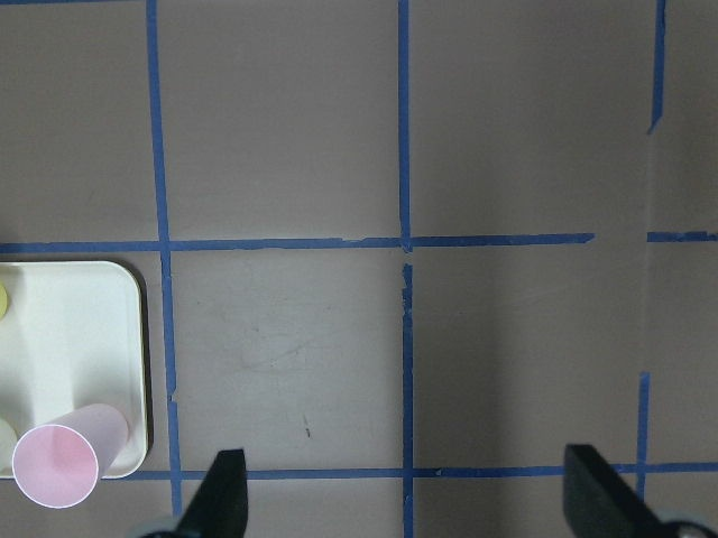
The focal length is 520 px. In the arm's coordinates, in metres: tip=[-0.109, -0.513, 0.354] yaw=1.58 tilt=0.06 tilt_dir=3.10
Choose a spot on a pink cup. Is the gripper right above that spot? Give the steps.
Pink cup: at (61, 458)
Going straight down, the gripper lands at: (376, 307)
Error right in the image ≈ -0.288 m
Error up in the image ≈ -0.125 m
Image right, in the arm's axes = (cos(yaw), sin(yaw)) = (cos(1.58), sin(1.58)) = (-0.009, 1.000)
Image up, in the arm's axes = (-sin(yaw), cos(yaw)) = (-1.000, -0.009)
Move = error right × image right + error up × image up = -0.288 × (-0.009, 1.000) + (-0.125) × (-1.000, -0.009) = (0.128, -0.287) m
Target = tip + move = (-0.109, -0.513) + (0.128, -0.287) = (0.019, -0.800) m
Length of the move = √(0.128² + (-0.287)²) = 0.314 m
Lined up (within 0.02 m)? 0.314 ≥ 0.02, so no
